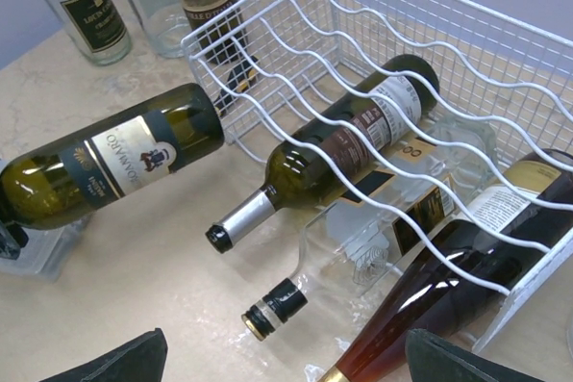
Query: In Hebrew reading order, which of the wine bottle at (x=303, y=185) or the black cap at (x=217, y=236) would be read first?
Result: The wine bottle
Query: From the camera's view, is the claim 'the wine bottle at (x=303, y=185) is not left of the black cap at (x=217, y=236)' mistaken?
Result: No
